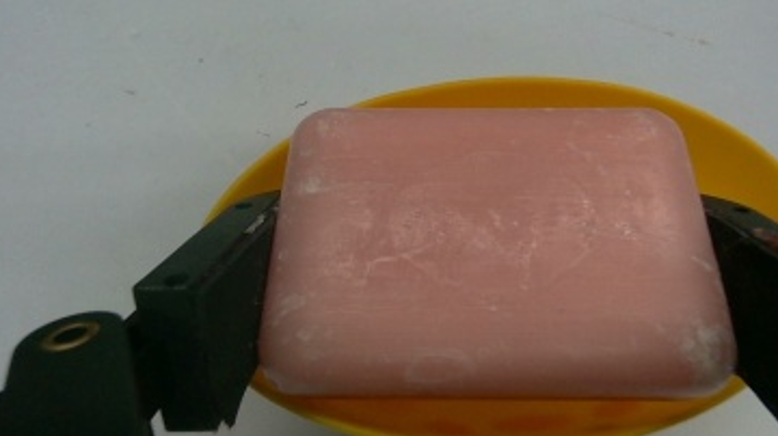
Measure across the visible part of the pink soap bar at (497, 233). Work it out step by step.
True size ≈ 4.3 cm
Edge pixels: (497, 109), (497, 396)
Apparent size = 396 - 109 = 287 px
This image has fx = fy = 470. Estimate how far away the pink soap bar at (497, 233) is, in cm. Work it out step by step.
Distance = focal length * true size / apparent size = 470 * 4.3 / 287 = 7.0 cm
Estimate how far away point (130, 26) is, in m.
0.180
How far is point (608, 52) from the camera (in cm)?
18.5
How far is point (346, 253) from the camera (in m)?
0.067
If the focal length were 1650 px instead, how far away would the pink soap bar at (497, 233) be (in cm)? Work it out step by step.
Distance = focal length * true size / apparent size = 1650 * 4.3 / 287 = 24.7 cm
